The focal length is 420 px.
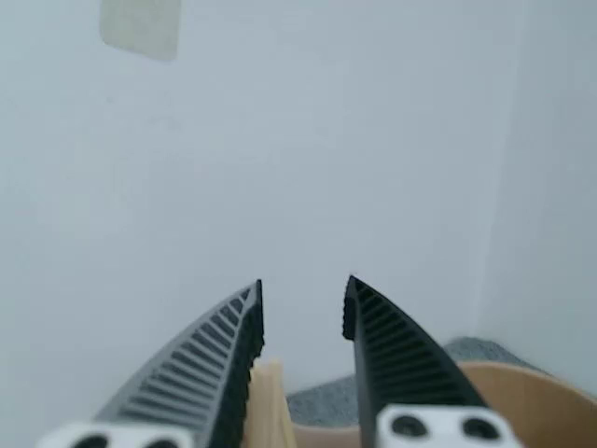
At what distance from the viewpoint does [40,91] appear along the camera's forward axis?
0.946 ft

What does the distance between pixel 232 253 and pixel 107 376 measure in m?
0.15

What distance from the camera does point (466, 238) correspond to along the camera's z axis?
0.63 metres

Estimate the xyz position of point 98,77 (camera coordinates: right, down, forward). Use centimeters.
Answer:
(-14.4, -10.7, 30.6)

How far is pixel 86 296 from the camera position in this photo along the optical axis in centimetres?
33.5

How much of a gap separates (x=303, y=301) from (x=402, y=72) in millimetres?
283

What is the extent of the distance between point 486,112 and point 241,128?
0.37 metres

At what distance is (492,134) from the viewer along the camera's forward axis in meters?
0.60

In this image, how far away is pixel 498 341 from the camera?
2.089ft

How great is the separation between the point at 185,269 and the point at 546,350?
506mm

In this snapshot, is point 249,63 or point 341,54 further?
point 341,54

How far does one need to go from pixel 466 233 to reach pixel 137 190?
1.574 ft

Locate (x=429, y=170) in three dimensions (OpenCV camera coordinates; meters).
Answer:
(0.171, -0.070, 0.545)

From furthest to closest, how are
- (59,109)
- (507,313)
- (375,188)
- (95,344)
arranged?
(507,313) → (375,188) → (95,344) → (59,109)

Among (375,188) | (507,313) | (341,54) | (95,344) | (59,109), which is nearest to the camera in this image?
(59,109)

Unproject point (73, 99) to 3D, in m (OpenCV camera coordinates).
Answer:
(-0.159, -0.089, 0.301)

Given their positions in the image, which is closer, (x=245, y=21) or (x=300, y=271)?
(x=245, y=21)

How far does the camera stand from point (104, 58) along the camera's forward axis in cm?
30.6

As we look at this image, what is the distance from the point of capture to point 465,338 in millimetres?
678

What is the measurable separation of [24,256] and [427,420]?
31.7 cm

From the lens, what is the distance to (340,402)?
487 millimetres

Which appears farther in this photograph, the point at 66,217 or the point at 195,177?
the point at 195,177

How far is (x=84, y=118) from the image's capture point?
12.11 inches
